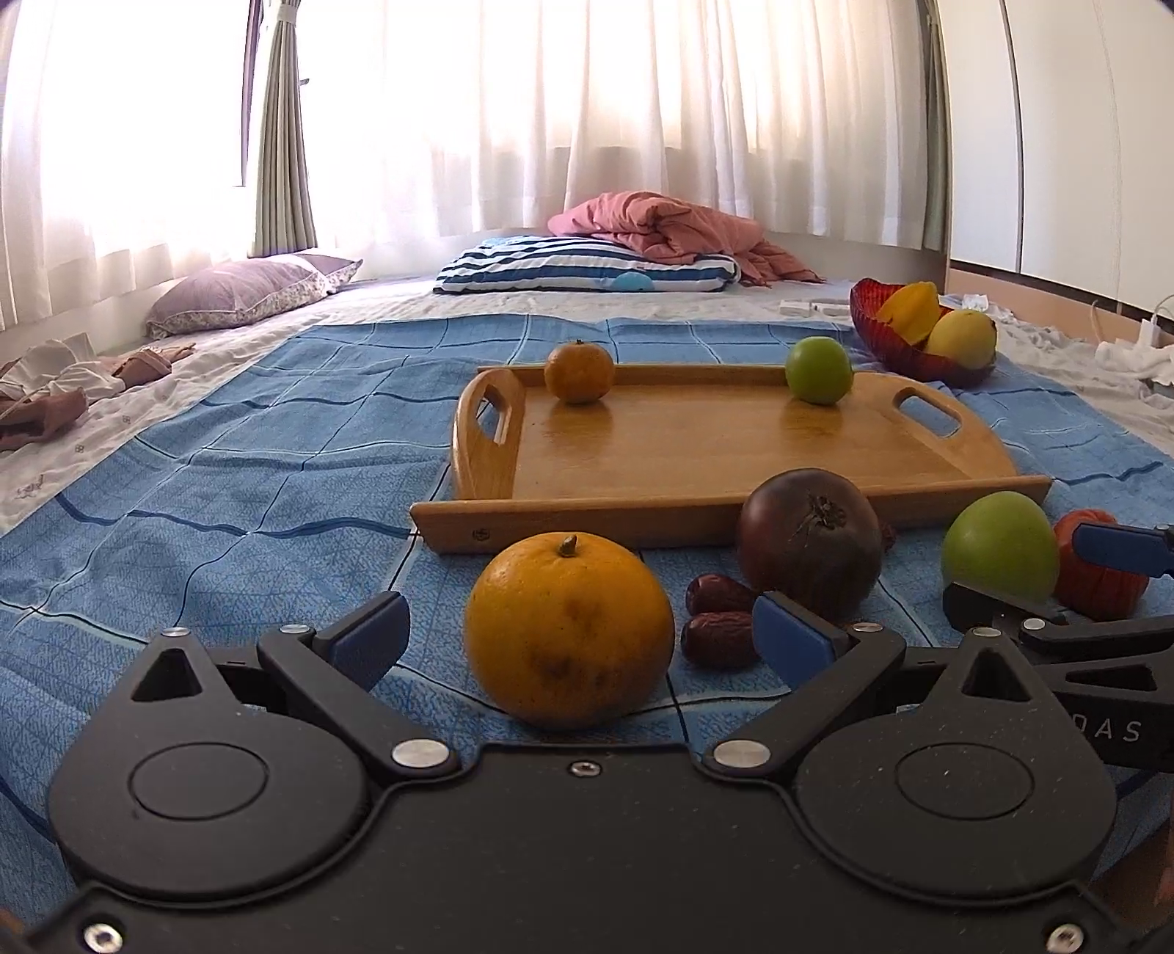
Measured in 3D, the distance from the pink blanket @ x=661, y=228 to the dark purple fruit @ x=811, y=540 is 115 cm.
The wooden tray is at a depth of 34 cm.
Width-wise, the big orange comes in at 6 cm.
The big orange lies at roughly 14 cm from the camera.
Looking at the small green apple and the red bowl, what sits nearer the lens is the small green apple.
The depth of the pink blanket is 119 cm.
